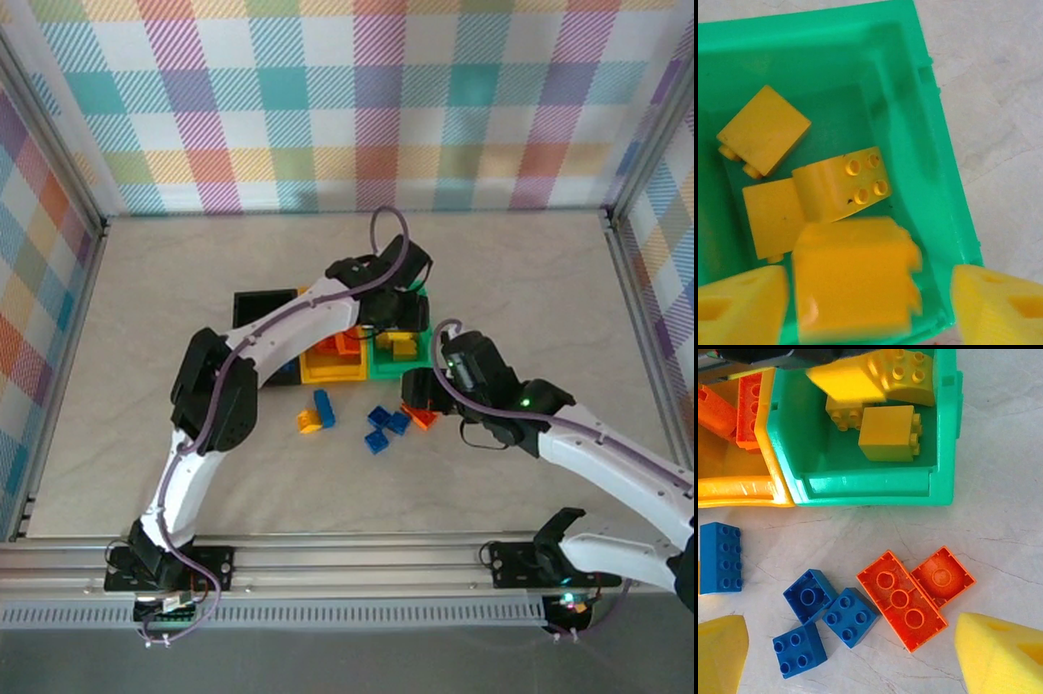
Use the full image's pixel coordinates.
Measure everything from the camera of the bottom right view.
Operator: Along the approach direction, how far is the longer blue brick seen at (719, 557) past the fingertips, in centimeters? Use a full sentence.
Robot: Along where the gripper points, the separation between its tips and the longer blue brick seen at (719, 557) is 14.4 centimeters.
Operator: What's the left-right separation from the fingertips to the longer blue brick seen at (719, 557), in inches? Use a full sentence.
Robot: I need to move sideways to line up with the longer blue brick seen at (719, 557), and the move is 4.5 inches left.
